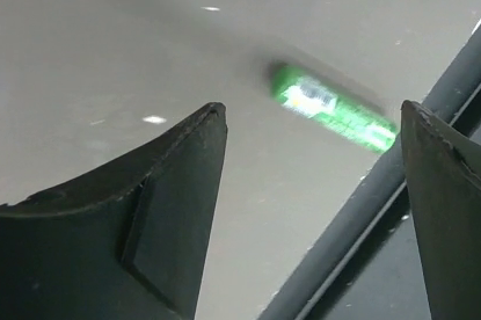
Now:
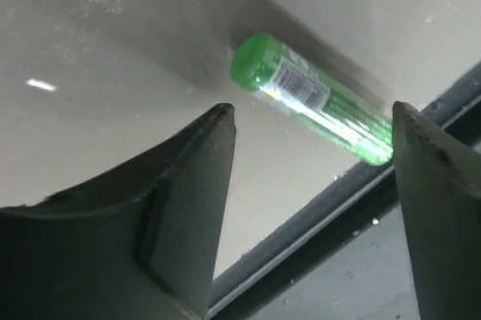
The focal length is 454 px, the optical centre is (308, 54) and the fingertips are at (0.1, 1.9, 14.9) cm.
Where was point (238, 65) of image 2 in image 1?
[273, 89]
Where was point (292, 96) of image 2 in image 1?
[309, 103]
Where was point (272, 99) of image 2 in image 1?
[296, 107]
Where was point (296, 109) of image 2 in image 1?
[313, 113]
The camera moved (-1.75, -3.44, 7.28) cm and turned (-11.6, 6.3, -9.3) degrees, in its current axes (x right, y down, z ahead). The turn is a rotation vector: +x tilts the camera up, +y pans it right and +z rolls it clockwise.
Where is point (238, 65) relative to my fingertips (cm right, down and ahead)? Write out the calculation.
Same point in image 1: (273, 89)
Lens distortion: small
With the camera's turn undone = (273, 89) rotated by (11.6, -6.3, 9.3) degrees = (224, -14)
Shift in y = -14 - 65 = -79 px
Pixels from centre = -14 - 54 = -68 px
Depth = (focal length · move down - pixels from centre · move ahead) / shift = (454 · (-3.44) - (-68) · 7.28) / (-79) = (-1561.76 - (-495.04)) / (-79) = -1066.72 / (-79) = 13.5 cm
Right of the camera = (x - centre x) · depth / focal length = (238 - 308) · 13.5 / 454 = -2.1 cm
Down from the camera = (y - centre y) · depth / focal length = (65 - 54) · 13.5 / 454 = 0.3 cm
From the fingertips = (right, down, depth) - fingertips = (-2.1, 0.3, 13.5) - (0.1, 1.9, 14.9) = (-2.2, -1.6, -1.4) cm
If I closed now, would that point be between the fingertips? no
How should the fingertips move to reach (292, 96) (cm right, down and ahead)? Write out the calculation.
Same point in image 1: (309, 103)
Lens distortion: small
With the camera's turn undone = (309, 103) rotated by (11.6, -6.3, 9.3) degrees = (258, 7)
Shift in y = 7 - 96 = -89 px
Pixels from centre = 7 - 54 = -47 px
Depth = (focal length · move down - pixels from centre · move ahead) / shift = (454 · (-3.44) - (-47) · 7.28) / (-89) = (-1561.76 - (-342.16)) / (-89) = -1219.6 / (-89) = 13.7 cm
Right of the camera = (x - centre x) · depth / focal length = (292 - 308) · 13.7 / 454 = -0.5 cm
Down from the camera = (y - centre y) · depth / focal length = (96 - 54) · 13.7 / 454 = 1.3 cm
From the fingertips = (right, down, depth) - fingertips = (-0.5, 1.3, 13.7) - (0.1, 1.9, 14.9) = (-0.6, -0.6, -1.2) cm
If I closed now, would that point be between the fingertips? maybe
